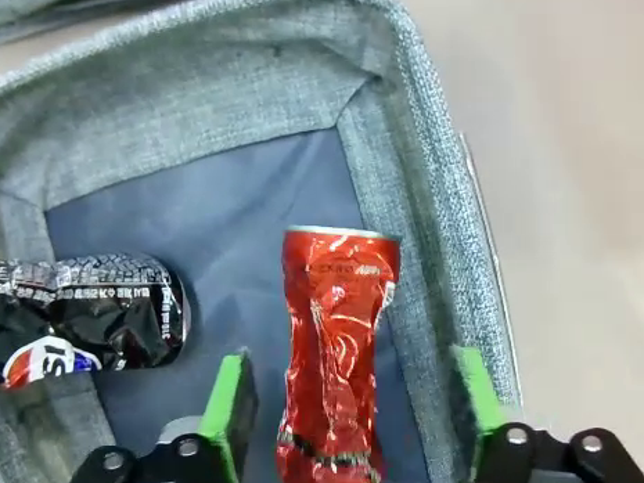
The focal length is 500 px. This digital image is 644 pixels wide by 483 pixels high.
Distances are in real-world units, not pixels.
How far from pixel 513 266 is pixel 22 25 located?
31.3 centimetres

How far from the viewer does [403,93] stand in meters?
0.198

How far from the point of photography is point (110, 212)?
0.242 metres

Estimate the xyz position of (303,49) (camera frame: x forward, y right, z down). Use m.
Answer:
(0.219, -0.009, -0.089)

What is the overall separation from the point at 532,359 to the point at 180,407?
0.197 metres

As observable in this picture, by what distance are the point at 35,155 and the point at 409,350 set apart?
0.710ft

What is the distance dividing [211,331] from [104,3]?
0.186m

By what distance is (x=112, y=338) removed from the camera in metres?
0.185

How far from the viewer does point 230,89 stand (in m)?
0.233

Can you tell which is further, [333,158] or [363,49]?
[333,158]

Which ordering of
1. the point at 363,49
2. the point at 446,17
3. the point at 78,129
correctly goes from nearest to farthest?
the point at 363,49
the point at 78,129
the point at 446,17

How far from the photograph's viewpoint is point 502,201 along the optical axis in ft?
0.857

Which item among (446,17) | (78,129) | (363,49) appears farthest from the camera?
(446,17)

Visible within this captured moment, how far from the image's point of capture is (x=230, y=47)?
21.3 centimetres

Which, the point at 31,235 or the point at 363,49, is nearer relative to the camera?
the point at 363,49

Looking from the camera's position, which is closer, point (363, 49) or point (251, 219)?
point (363, 49)

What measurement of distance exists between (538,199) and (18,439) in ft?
0.965

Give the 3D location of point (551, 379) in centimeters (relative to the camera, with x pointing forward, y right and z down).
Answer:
(26.5, 13.4, 8.1)

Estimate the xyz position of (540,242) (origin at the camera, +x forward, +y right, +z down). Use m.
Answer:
(0.263, 0.122, 0.001)

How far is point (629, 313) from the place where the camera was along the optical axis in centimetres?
26.7

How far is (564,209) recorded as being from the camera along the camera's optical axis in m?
0.263

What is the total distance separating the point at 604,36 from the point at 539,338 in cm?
19.3

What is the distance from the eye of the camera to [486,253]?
0.587 ft
